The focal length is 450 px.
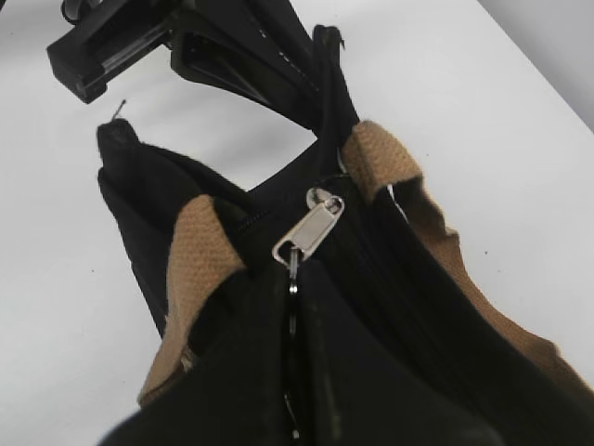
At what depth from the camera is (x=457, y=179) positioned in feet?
1.196

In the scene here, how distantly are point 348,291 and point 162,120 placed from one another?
27.7 centimetres

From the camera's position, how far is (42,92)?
37.0 cm

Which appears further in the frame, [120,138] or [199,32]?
[199,32]

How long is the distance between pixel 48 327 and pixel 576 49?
1.576 feet

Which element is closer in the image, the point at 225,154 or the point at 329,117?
the point at 329,117

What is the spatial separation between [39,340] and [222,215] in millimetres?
234

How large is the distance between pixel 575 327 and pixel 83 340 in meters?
0.342

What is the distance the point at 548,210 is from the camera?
1.181ft

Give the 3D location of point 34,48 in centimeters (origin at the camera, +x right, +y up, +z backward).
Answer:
(-22.1, 13.2, -38.4)

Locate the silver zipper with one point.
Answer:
(308, 233)

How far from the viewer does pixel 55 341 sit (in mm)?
304

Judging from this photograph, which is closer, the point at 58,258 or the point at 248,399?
the point at 248,399

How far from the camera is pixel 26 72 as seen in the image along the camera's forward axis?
0.376m

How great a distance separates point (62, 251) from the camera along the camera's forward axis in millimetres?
326

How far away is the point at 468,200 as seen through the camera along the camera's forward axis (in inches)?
14.13

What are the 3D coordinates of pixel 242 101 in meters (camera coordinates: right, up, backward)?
(-0.047, 0.086, -0.377)

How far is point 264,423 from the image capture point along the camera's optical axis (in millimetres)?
58
